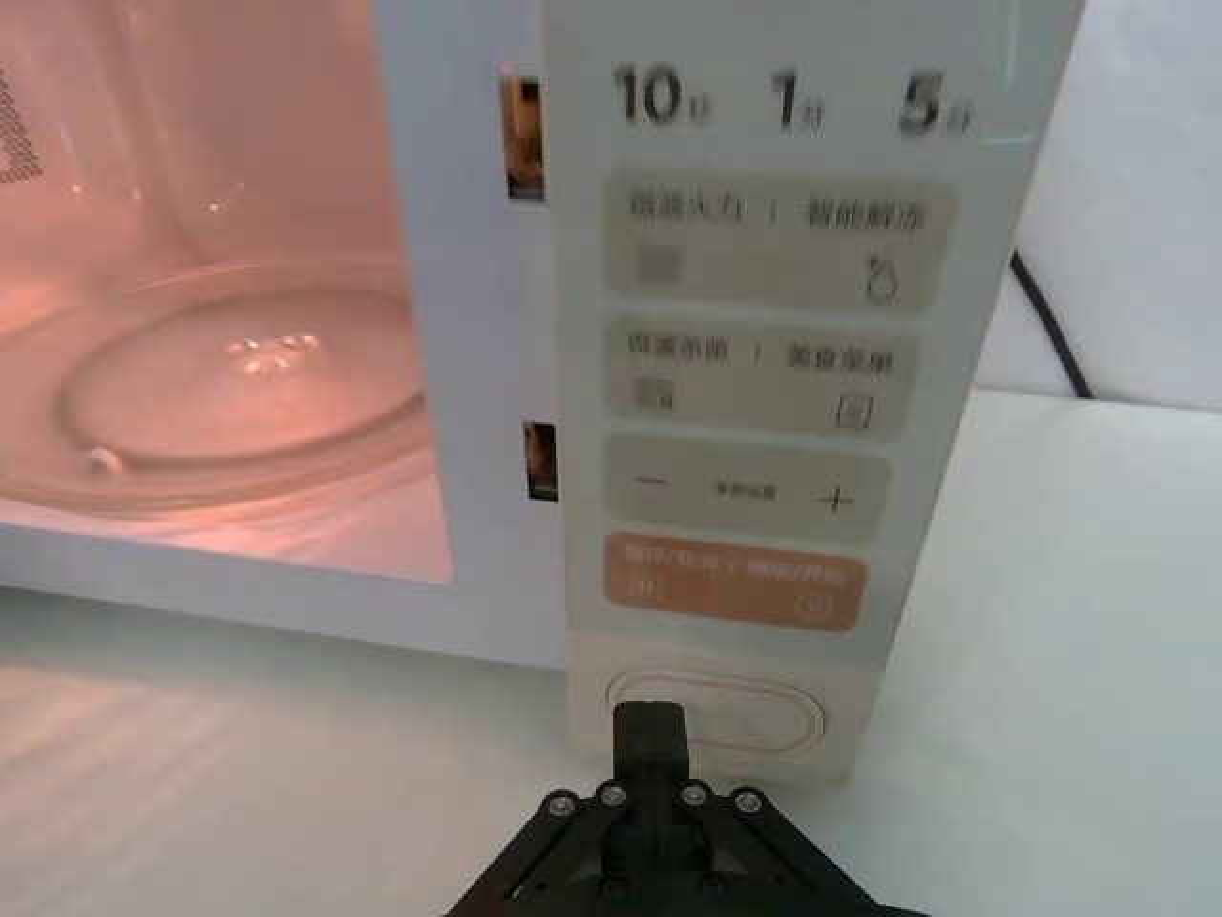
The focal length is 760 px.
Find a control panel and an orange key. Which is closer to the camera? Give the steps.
Control panel: pixel (755, 383), depth: about 14.2 cm
Orange key: pixel (736, 583), depth: about 17.0 cm
Depths: 14.2 < 17.0
Answer: control panel
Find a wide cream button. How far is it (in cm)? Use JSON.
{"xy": [755, 717], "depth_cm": 19.4}
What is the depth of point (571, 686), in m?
0.202
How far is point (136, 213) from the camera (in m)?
0.428
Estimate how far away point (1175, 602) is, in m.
0.293
